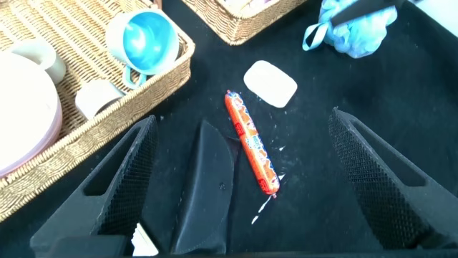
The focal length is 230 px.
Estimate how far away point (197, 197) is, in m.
0.280
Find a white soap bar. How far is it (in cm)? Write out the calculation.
Location: (269, 82)
Endpoints: (249, 69), (290, 98)
Apparent size = √((290 - 249)² + (98 - 69)²) = 50 px
Real size ≈ 8.8 cm
Depth = focal length × real size / apparent size = 230 × 8.8 / 50 = 40.5 cm
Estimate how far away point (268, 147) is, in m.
0.363
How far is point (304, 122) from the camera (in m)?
0.395
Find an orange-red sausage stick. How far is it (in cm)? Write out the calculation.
Location: (247, 132)
Endpoints: (243, 147), (261, 139)
Apparent size = √((261 - 243)² + (147 - 139)²) = 20 px
Real size ≈ 2.7 cm
Depth = focal length × real size / apparent size = 230 × 2.7 / 20 = 31.1 cm
